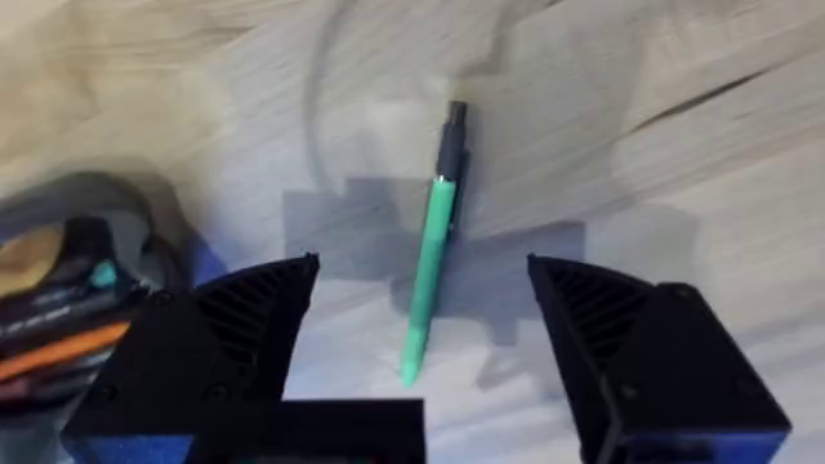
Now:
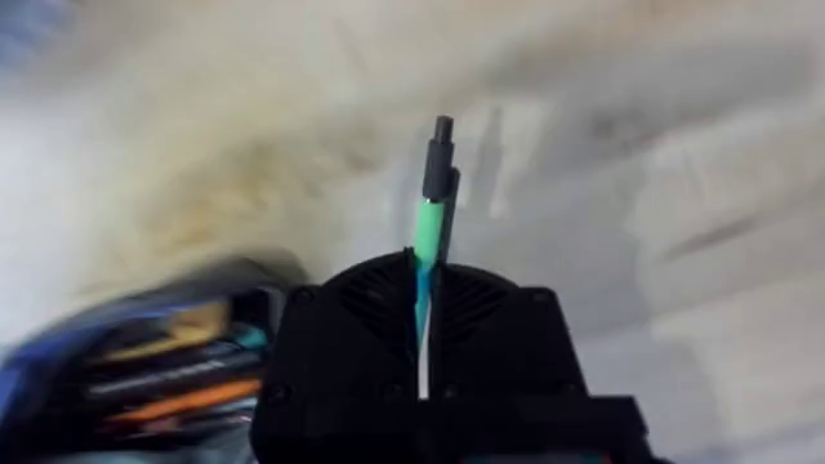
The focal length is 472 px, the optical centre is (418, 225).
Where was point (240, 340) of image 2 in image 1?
[88, 279]
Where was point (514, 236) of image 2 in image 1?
[435, 113]
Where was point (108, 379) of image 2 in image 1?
out of view
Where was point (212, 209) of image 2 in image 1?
[19, 106]
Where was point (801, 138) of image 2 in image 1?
out of view
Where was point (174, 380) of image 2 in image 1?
[16, 335]
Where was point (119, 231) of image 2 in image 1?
out of view
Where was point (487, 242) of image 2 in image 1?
[399, 125]
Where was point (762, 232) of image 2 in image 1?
[768, 82]
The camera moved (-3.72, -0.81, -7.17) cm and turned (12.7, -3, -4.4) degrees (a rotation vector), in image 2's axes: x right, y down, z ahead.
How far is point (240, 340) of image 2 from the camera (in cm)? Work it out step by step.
In image 1: (88, 279)
Lens distortion: small
Corrected for the turn = (88, 279) rotated by (-12.7, 3, 4.4) degrees = (103, 360)
Shift in x = 103 - 240 = -137 px
Pixels from centre = 103 - 418 = -315 px
Depth = (focal length · move right - pixels from centre · move ahead) / shift = (472 · (-3.72) - (-315) · (-7.17)) / (-137) = (-1755.84 - 2258.55) / (-137) = -4014.39 / (-137) = 29.3 cm
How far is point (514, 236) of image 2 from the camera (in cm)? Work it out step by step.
In image 1: (435, 113)
Lens distortion: small
Corrected for the turn = (435, 113) rotated by (-12.7, 3, 4.4) degrees = (463, 222)
Shift in x = 463 - 514 = -51 px
Pixels from centre = 463 - 418 = 45 px
Depth = (focal length · move right - pixels from centre · move ahead) / shift = (472 · (-3.72) - 45 · (-7.17)) / (-51) = (-1755.84 - (-322.65)) / (-51) = -1433.19 / (-51) = 28.1 cm
